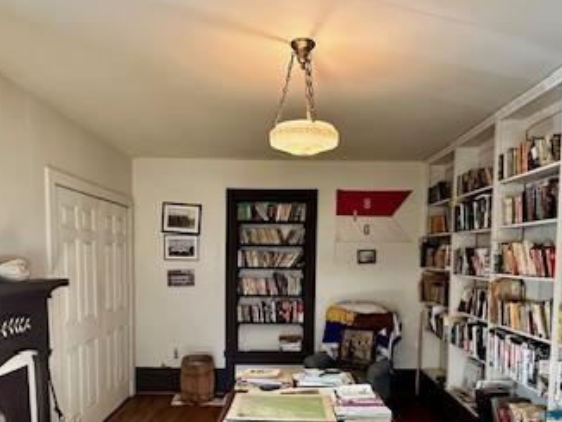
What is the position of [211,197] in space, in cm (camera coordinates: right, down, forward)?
(-68, -10, 472)

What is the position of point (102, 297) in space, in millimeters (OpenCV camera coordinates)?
(-1464, 735, 3805)

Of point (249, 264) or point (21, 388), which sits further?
point (249, 264)

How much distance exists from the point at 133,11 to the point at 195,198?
2814 millimetres

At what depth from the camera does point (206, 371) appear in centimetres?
420

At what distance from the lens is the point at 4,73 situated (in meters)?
2.68

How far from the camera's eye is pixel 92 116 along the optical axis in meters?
3.43

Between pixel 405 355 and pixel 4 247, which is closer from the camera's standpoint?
pixel 4 247

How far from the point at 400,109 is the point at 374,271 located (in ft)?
6.56

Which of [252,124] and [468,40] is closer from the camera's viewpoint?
[468,40]

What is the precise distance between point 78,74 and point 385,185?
303cm

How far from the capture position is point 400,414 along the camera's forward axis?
154 inches

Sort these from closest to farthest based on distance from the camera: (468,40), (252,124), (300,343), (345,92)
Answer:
(468,40), (345,92), (252,124), (300,343)

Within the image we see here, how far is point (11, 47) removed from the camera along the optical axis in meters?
2.37

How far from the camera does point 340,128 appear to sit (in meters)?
3.63

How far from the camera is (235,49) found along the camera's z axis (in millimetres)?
2302

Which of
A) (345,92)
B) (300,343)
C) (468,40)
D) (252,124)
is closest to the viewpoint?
(468,40)

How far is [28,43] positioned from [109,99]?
2.45ft

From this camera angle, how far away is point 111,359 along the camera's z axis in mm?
3941

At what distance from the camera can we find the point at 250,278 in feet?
15.5

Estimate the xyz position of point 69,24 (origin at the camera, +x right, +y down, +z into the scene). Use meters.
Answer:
(-0.88, -0.75, 2.12)

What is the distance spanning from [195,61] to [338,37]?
72 cm

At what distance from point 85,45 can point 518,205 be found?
2.56 meters
